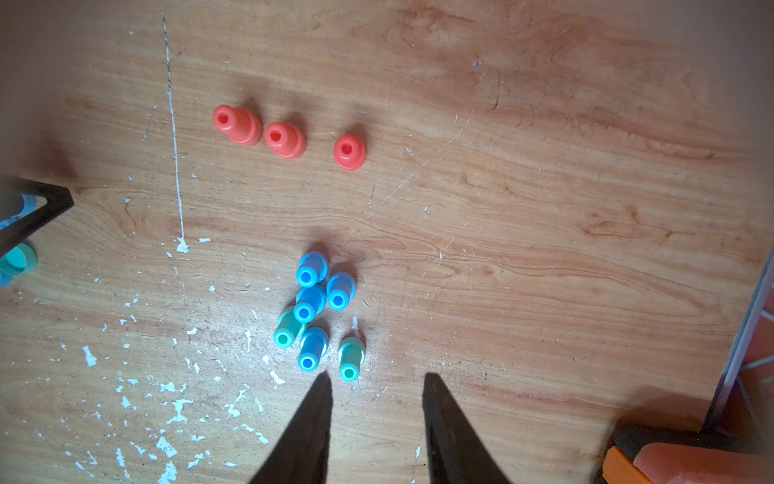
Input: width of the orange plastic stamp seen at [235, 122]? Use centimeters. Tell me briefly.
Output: The orange plastic stamp seen at [235, 122] has a width of 2.5 cm.
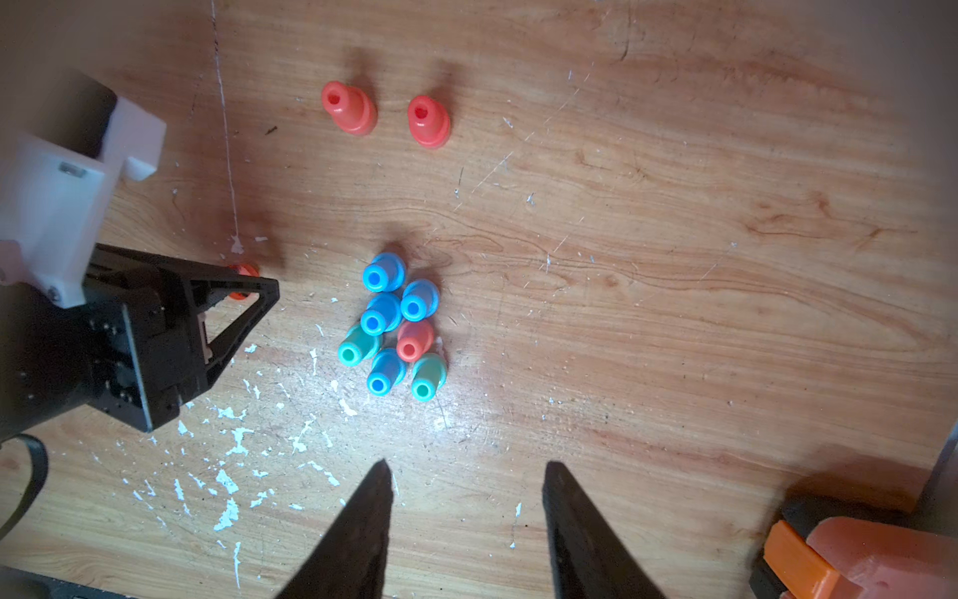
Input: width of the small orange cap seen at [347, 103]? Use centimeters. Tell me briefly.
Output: The small orange cap seen at [347, 103] has a width of 2.5 cm.
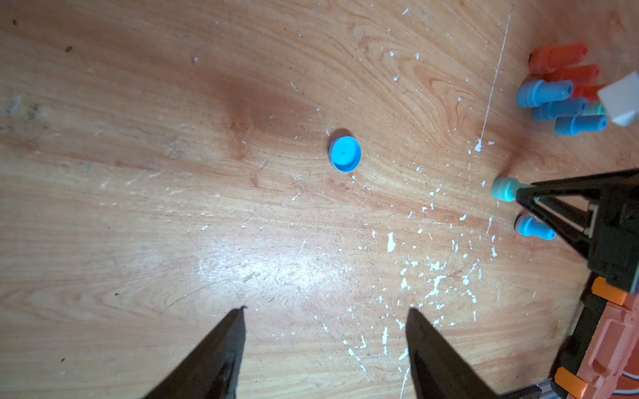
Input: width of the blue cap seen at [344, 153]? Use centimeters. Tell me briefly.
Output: The blue cap seen at [344, 153] has a width of 2.7 cm.
